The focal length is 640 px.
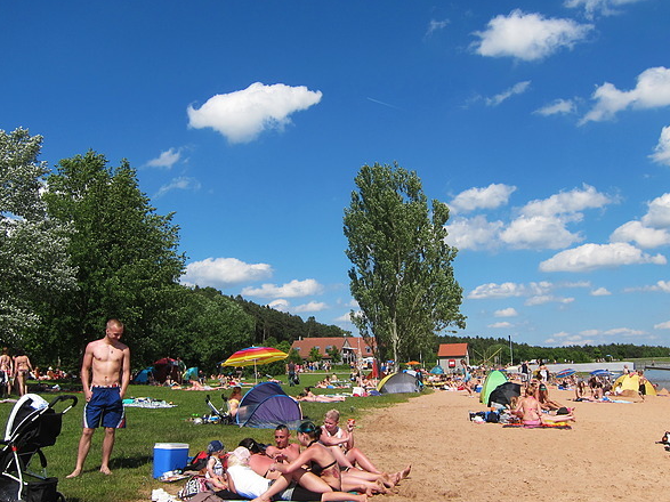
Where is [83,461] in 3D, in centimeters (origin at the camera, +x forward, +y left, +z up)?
(757, 299, -251)

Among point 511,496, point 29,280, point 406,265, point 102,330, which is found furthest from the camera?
point 406,265

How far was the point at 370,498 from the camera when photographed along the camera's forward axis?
705cm

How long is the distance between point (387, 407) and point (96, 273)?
14044 mm

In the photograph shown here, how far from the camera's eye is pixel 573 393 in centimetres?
3697

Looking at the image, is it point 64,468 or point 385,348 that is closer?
point 64,468

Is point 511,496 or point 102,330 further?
point 102,330

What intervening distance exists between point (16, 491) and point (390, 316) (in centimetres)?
3412

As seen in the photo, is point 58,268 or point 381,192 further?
point 381,192

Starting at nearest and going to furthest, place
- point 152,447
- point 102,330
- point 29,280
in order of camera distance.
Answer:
point 152,447, point 29,280, point 102,330

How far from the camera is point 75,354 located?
29.8 meters

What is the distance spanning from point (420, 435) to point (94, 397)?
7973mm

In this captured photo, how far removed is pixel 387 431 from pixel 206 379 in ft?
108

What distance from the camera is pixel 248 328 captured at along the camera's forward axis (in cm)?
7456

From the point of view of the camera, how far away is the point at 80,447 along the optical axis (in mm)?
7488

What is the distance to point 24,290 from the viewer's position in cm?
2306

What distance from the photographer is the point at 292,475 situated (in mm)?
6911

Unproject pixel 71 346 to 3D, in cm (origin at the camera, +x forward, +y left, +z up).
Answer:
(2930, 1208, -438)

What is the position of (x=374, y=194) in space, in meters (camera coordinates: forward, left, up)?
(41.04, -2.57, 3.60)

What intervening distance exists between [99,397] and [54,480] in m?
1.76

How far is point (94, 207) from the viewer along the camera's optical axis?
29.2 metres

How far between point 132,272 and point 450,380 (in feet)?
83.3

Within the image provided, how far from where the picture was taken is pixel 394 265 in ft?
129
